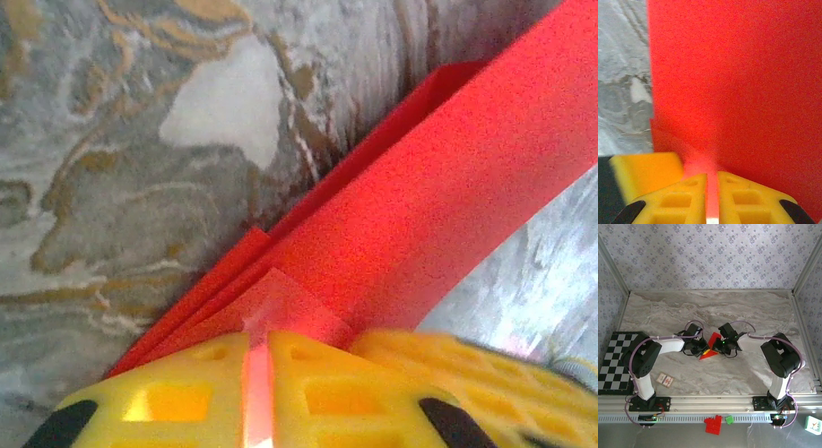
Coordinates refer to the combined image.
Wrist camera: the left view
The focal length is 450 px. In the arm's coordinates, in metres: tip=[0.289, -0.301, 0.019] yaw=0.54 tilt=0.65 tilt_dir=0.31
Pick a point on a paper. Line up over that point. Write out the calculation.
Paper: at (448, 199)
Spot straight below the gripper: (246, 344)
Error right in the picture ≈ 0.040 m
Error up in the picture ≈ 0.030 m
Picture right, in the arm's axes = (cos(yaw), sin(yaw)) = (cos(0.54), sin(0.54)) = (0.858, 0.514)
Picture up, in the arm's axes = (-sin(yaw), cos(yaw)) = (-0.514, 0.858)
Move = error right * picture right + error up * picture up = 0.040 * (0.858, 0.514) + 0.030 * (-0.514, 0.858) = (0.019, 0.046) m
Goal = tip + move = (0.289, -0.301) + (0.019, 0.046) = (0.308, -0.255) m
Distance to move = sqrt(0.019^2 + 0.046^2) = 0.050 m
Lined up to begin with (within 0.02 m)? 0.050 >= 0.02, so no
